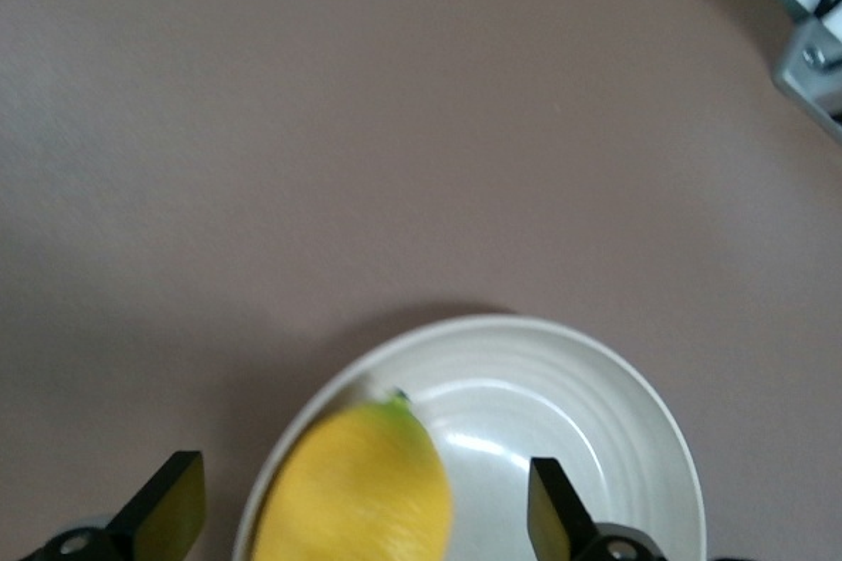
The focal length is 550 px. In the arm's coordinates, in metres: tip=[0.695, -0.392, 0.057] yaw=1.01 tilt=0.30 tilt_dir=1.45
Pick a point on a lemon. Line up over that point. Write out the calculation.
Lemon: pixel (357, 510)
Spot straight below the gripper: (367, 482)
Gap right in the picture ≈ -0.003 m
Gap up in the picture ≈ -0.007 m
Picture right, in the arm's axes = (cos(yaw), sin(yaw)) = (cos(1.01), sin(1.01)) = (0.532, 0.847)
Picture up, in the arm's axes = (-sin(yaw), cos(yaw)) = (-0.847, 0.532)
Move = gap right × picture right + gap up × picture up = -0.003 × (0.532, 0.847) + (-0.007) × (-0.847, 0.532) = (0.004, -0.006) m
Target = tip + move = (0.695, -0.392) + (0.004, -0.006) = (0.699, -0.398) m
Distance to move = √(0.004² + (-0.006)²) = 0.007 m
Lined up before moving (within 0.02 m)? 0.007 < 0.02, so yes
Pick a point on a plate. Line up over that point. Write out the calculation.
Plate: pixel (597, 412)
Spot straight below the gripper: (367, 482)
Gap right in the picture ≈ 0.114 m
Gap up in the picture ≈ 0.003 m
Picture right, in the arm's axes = (cos(yaw), sin(yaw)) = (cos(1.01), sin(1.01)) = (0.532, 0.847)
Picture up, in the arm's axes = (-sin(yaw), cos(yaw)) = (-0.847, 0.532)
Move = gap right × picture right + gap up × picture up = 0.114 × (0.532, 0.847) + 0.003 × (-0.847, 0.532) = (0.058, 0.098) m
Target = tip + move = (0.695, -0.392) + (0.058, 0.098) = (0.753, -0.294) m
Distance to move = √(0.058² + 0.098²) = 0.114 m
Lined up before moving (within 0.02 m)? 0.114 ≥ 0.02, so no
